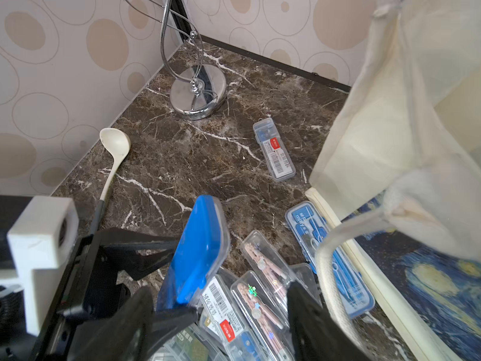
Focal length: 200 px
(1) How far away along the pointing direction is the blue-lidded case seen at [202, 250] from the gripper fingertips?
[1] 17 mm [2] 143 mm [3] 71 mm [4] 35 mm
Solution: 4
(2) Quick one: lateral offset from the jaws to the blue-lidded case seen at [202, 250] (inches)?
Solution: 0.4 in to the left.
